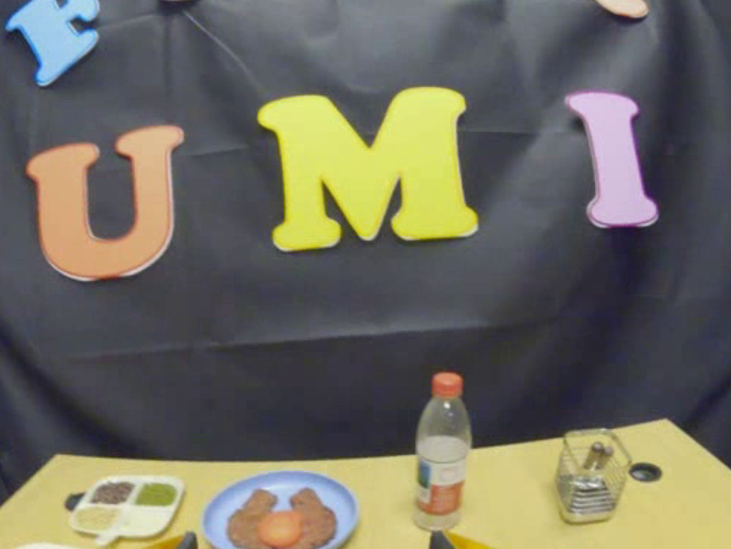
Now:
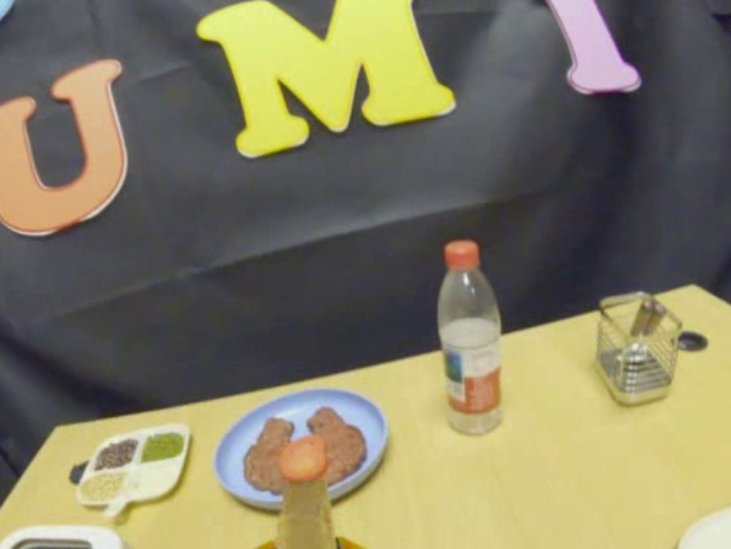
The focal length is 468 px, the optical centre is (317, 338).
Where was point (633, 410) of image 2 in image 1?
[576, 528]
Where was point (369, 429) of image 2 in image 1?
[342, 513]
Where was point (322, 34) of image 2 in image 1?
[369, 140]
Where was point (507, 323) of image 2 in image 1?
[479, 442]
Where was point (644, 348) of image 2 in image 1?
[598, 477]
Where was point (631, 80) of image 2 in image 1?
[648, 215]
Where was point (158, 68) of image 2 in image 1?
[216, 145]
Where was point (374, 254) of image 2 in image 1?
[377, 355]
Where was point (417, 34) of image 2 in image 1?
[456, 152]
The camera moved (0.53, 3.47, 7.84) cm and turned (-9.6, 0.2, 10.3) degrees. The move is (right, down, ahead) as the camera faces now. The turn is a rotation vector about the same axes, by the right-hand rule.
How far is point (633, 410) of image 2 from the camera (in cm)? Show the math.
In image 1: (576, 528)
Lens distortion: too large to triangulate
Depth by eye: about 44.8 cm
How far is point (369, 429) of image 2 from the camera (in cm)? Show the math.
In image 1: (342, 513)
Lens distortion: too large to triangulate
Depth by eye: about 54.1 cm
